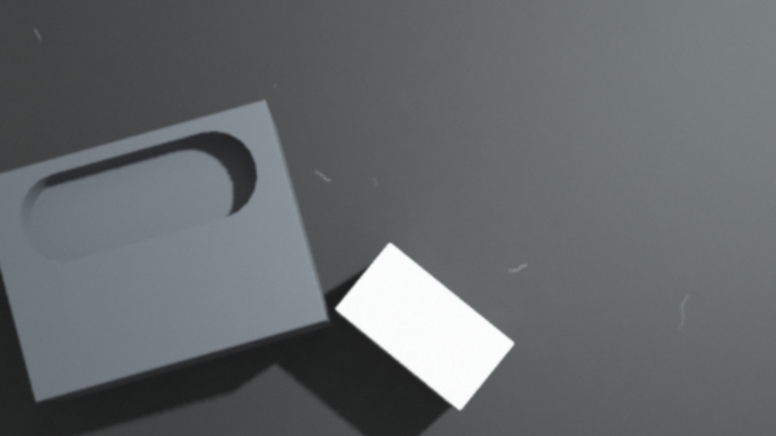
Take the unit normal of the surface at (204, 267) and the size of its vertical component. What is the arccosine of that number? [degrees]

0

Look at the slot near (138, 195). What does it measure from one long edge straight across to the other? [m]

0.042

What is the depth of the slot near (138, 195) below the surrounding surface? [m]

0.016

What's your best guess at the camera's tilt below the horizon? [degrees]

82

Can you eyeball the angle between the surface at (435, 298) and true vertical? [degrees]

90

